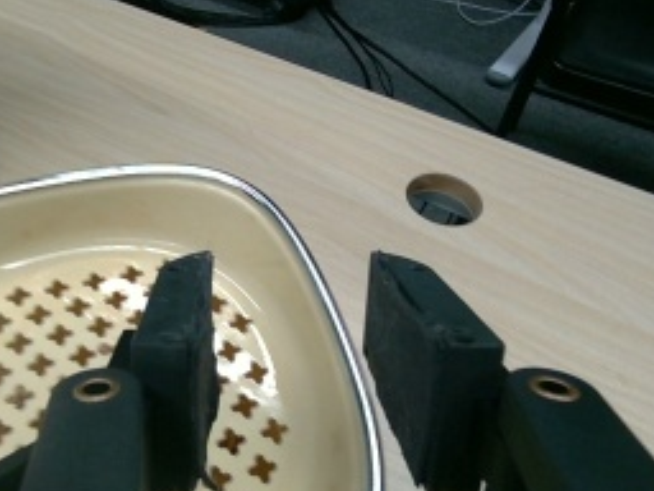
Out of the point at (392, 208) and the point at (402, 54), closest to the camera is the point at (392, 208).
In camera coordinates, the point at (315, 134) has a depth of 409 millimetres.
The straight-line distance between the point at (315, 134) and the point at (402, 54) is 1381 millimetres.
For the point at (333, 106) versus the point at (527, 134), the deeper object is the point at (527, 134).
For the point at (479, 438) versus the point at (624, 162), closer to the camera is the point at (479, 438).
Between the point at (527, 134) and the point at (333, 106), the distance is 1166 millimetres.
